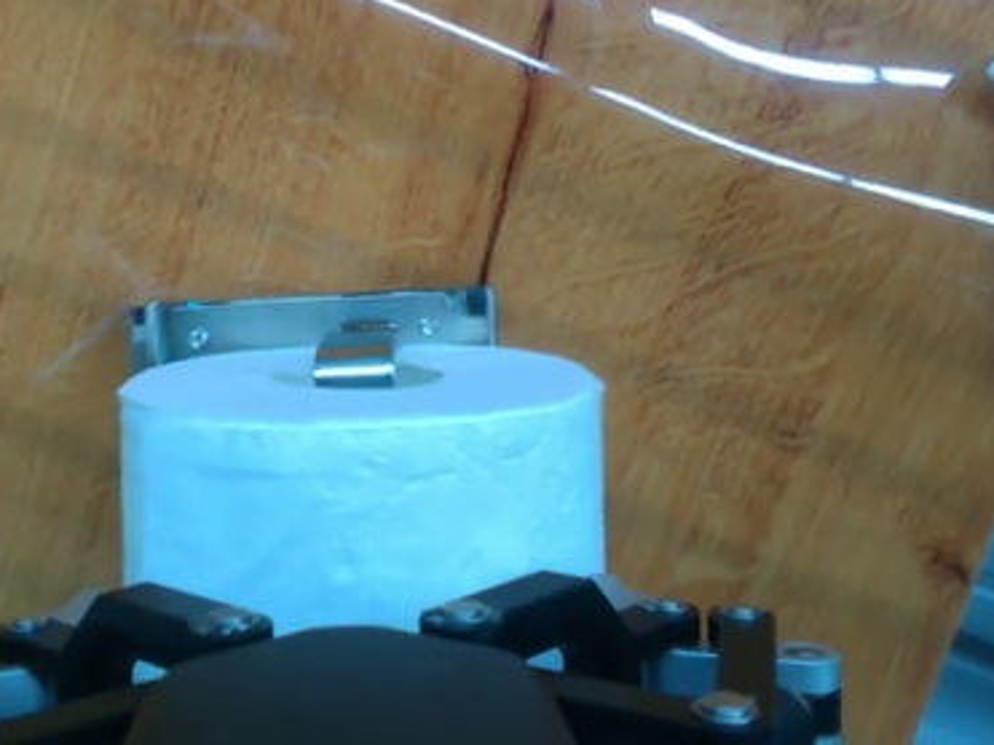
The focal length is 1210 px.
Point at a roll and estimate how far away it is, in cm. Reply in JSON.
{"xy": [333, 505], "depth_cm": 22.6}
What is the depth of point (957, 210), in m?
0.354
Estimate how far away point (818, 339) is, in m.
0.353
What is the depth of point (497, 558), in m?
0.231
